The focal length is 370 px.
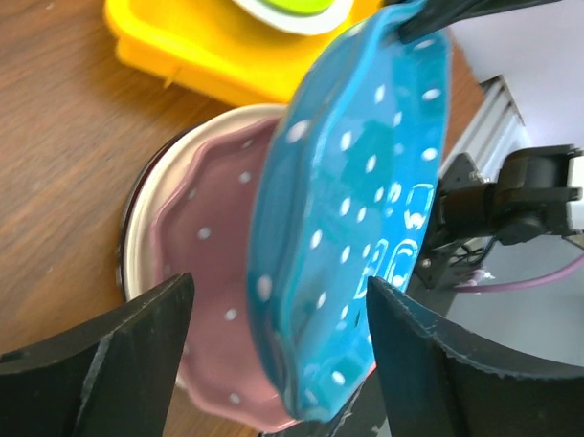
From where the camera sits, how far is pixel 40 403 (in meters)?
0.061

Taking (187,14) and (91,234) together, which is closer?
(91,234)

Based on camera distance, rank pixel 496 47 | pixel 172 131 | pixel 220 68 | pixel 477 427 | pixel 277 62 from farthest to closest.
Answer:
pixel 496 47
pixel 277 62
pixel 172 131
pixel 220 68
pixel 477 427

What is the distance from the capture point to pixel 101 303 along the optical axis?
24.8 cm

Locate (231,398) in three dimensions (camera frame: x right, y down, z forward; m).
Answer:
(-0.034, 0.101, 0.208)

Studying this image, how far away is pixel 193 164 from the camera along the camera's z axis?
20.2 centimetres

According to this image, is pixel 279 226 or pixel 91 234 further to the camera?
pixel 91 234

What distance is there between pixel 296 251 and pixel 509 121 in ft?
2.119

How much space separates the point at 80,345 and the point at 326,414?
0.404 ft

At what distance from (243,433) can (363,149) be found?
24.6 cm

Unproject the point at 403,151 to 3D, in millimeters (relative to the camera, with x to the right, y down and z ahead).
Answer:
(65, -39, 217)

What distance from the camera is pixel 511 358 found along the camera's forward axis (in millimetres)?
70

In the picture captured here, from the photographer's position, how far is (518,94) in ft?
2.003

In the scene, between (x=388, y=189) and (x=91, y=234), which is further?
(x=91, y=234)

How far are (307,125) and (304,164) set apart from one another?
13 millimetres

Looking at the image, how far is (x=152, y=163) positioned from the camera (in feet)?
0.727

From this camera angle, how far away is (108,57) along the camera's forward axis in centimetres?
27.0

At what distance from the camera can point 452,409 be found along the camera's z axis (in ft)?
0.225

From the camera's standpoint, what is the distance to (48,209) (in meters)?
0.238

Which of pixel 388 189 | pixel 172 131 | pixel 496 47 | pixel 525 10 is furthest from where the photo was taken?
pixel 496 47

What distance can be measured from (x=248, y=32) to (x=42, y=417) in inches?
13.41

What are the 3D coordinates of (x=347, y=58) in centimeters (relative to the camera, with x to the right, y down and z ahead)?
(1.6, -4.7, 11.0)

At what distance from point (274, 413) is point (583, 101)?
0.644m
